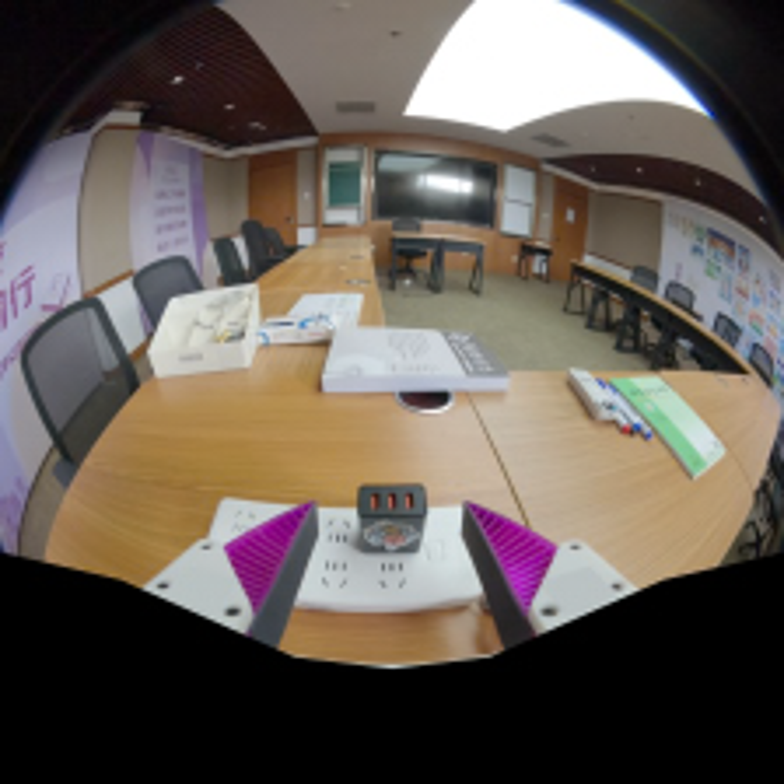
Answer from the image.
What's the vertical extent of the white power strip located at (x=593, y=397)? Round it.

3cm

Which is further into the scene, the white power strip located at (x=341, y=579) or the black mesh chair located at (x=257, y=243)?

The black mesh chair

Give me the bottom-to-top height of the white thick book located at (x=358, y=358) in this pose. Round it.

3cm

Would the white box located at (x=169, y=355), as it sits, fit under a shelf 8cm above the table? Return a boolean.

False

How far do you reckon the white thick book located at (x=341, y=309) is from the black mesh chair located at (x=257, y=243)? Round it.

197cm

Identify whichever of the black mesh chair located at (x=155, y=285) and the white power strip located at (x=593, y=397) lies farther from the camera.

The black mesh chair

